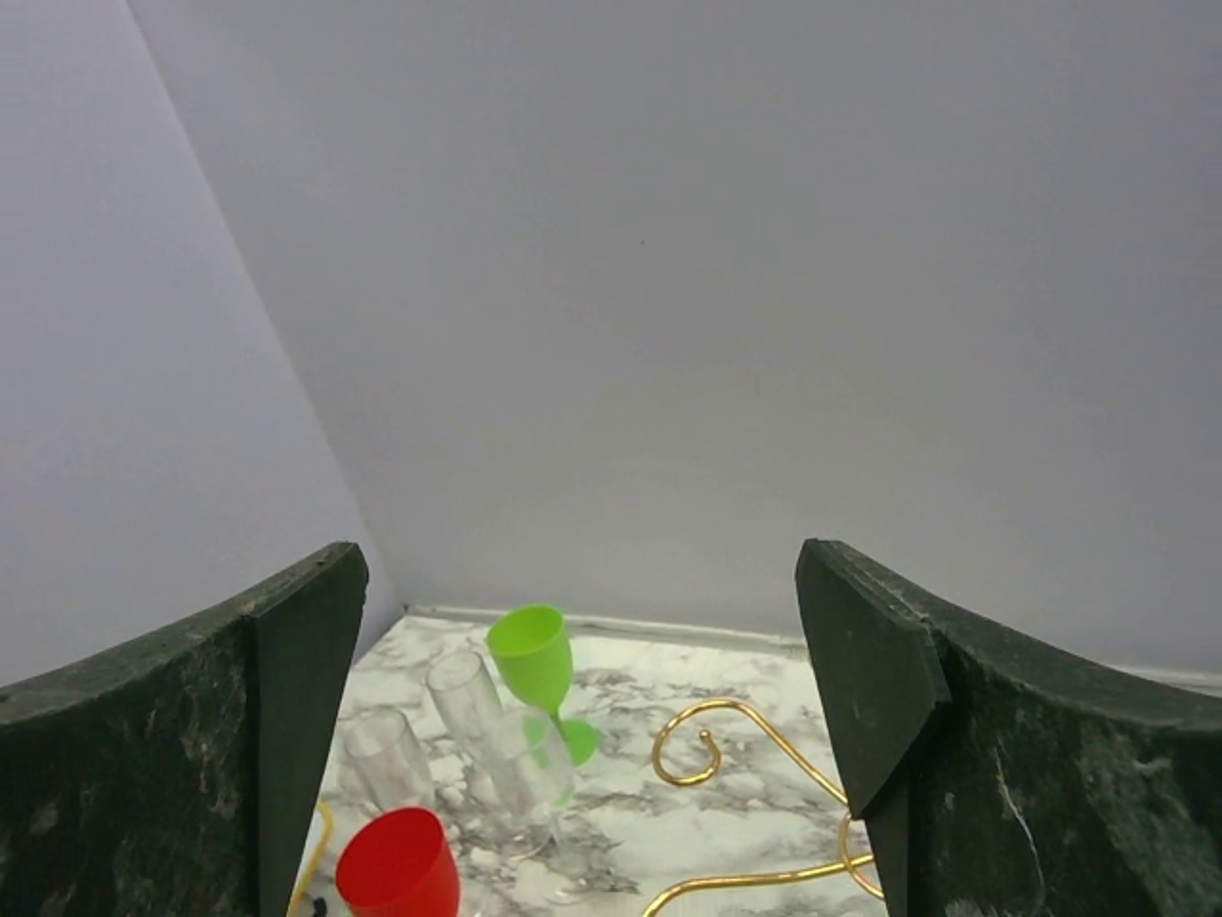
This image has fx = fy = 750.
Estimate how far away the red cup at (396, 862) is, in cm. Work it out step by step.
Actual size ≈ 8.5 cm
Edge pixels: (338, 862), (453, 862)
Apparent size = 453 - 338 = 115 px
Distance from the camera = focal length × actual size / apparent size = 750 × 8.5 / 115 = 55.4 cm
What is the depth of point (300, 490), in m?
1.06
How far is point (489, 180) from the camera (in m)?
0.80
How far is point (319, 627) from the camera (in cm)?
12.5
